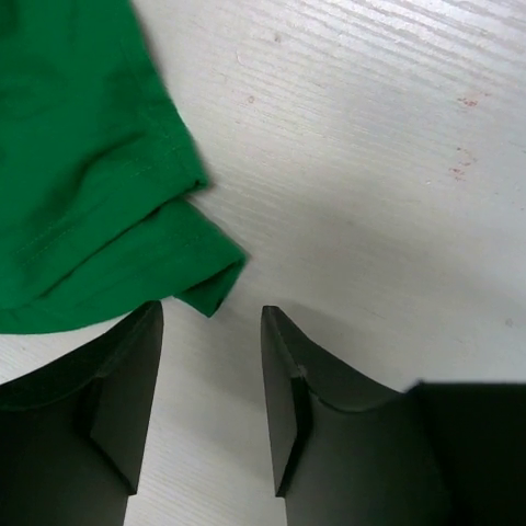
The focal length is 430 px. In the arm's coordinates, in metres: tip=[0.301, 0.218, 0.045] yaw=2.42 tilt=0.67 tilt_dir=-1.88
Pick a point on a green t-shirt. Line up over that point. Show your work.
Green t-shirt: at (20, 164)
Going straight down, the gripper lands at: (235, 290)
Error right in the image: about -0.086 m
Error up in the image: about 0.049 m
Image right, in the arm's axes = (cos(yaw), sin(yaw)) = (cos(2.42), sin(2.42)) = (-0.751, 0.661)
Image up, in the arm's axes = (-sin(yaw), cos(yaw)) = (-0.661, -0.751)
Move = error right * image right + error up * image up = -0.086 * (-0.751, 0.661) + 0.049 * (-0.661, -0.751) = (0.032, -0.094) m
Goal = tip + move = (0.301, 0.218) + (0.032, -0.094) = (0.333, 0.124) m
Length of the move = sqrt(0.032^2 + (-0.094)^2) = 0.099 m
Lined up before moving (within 0.02 m)? 0.099 >= 0.02, so no
